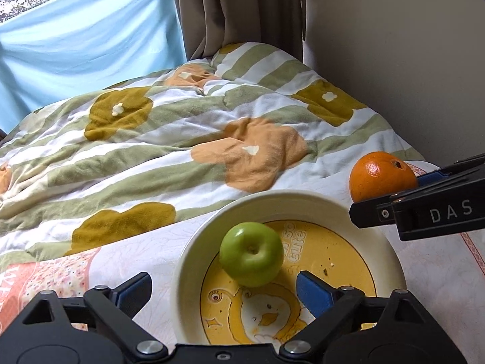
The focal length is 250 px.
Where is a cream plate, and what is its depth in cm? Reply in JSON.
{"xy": [194, 241], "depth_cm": 21.2}
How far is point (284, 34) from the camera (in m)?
0.991
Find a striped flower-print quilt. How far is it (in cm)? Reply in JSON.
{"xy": [160, 137], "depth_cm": 64.6}
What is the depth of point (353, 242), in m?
0.219
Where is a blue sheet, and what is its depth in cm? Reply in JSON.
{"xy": [76, 46], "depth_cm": 86.3}
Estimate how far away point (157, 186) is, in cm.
53.8
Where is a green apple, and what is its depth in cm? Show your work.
Pixel: (251, 253)
Opposite edges: (245, 287), (257, 222)
Size in pixels = √((257 − 245)² + (287 − 222)²) = 66 px
Physical size ≈ 5.2 cm
Depth = focal length × physical size / size in pixels = 250 × 5.2 / 66 = 19.7 cm
